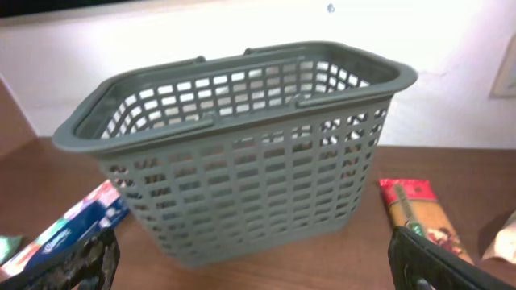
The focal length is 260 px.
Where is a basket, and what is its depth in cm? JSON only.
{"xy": [230, 140], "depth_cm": 28.7}
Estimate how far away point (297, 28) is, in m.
0.575
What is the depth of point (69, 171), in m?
0.733
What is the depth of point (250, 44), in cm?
62.1
